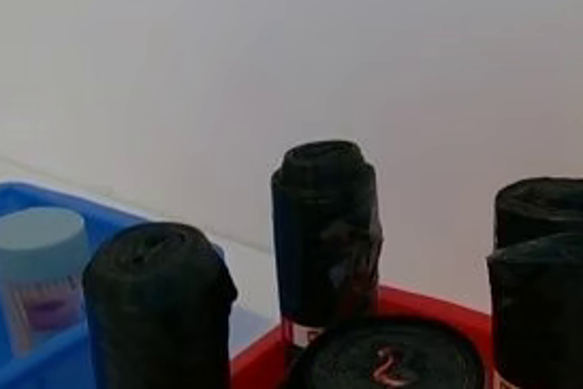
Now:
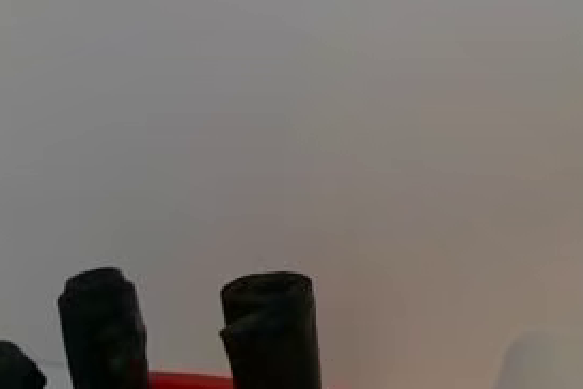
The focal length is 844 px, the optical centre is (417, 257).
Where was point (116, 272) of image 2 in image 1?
[354, 149]
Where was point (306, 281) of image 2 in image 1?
out of view
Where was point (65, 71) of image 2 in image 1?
out of view
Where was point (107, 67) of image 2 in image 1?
out of view
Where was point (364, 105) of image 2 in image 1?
out of view
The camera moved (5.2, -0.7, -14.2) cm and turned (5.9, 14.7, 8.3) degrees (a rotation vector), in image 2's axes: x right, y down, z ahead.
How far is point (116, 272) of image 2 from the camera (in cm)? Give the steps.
In image 1: (354, 149)
Lens distortion: small
Without the rotation = (354, 149) rotated by (-5.9, -14.7, -8.3) degrees = (119, 260)
Shift in y = 260 - 272 = -12 px
Pixels from centre = 260 - 257 = 3 px
Depth = (focal length * move down - pixels from centre * move ahead) / shift = (844 * (-0.7) - 3 * (-14.2)) / (-12) = (-590.8 - (-42.6)) / (-12) = -548.2 / (-12) = 45.7 cm
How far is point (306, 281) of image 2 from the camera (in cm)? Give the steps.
In image 1: out of view, so can't triangulate
Depth by eye: about 43.6 cm
